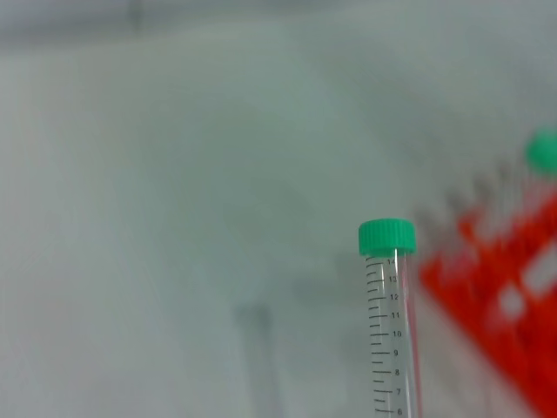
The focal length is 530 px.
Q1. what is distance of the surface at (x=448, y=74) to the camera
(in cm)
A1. 55.7

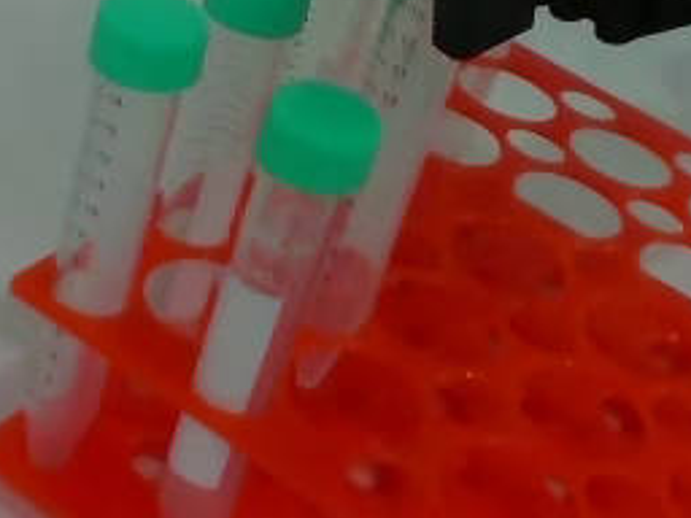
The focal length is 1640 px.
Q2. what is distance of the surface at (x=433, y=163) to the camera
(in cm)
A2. 41.9

